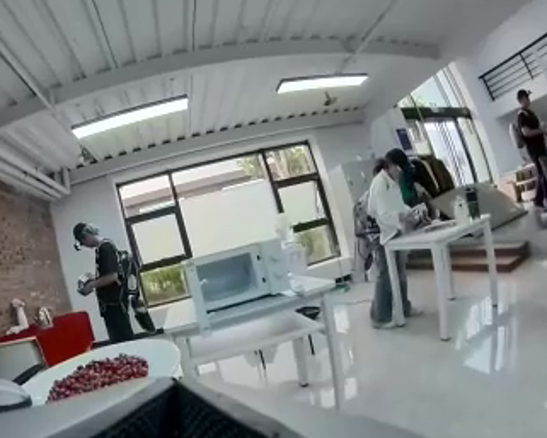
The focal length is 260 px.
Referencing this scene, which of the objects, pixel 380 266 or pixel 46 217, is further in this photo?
pixel 46 217

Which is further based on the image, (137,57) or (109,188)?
(109,188)

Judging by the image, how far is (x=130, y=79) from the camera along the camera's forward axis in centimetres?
162.6

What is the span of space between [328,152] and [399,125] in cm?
165.1

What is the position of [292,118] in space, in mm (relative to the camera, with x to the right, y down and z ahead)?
(323, -1477, 3889)

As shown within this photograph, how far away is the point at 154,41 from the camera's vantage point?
1.580 meters

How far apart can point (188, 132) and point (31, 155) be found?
1961 millimetres

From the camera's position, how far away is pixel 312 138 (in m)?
4.055

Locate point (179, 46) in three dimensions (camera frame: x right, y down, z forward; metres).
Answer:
(-0.620, -1.363, 1.745)

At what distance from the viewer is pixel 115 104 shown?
2001 millimetres

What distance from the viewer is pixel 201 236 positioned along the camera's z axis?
3495 mm

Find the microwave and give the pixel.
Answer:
[241, 276]

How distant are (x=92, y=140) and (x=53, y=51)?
4.488 ft

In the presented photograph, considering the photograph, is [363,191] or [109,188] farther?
[363,191]

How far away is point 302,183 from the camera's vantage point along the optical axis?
405.8 centimetres

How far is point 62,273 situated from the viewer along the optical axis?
2473 millimetres

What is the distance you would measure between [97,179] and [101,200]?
30.6cm

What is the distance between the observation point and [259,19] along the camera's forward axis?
1.787 m
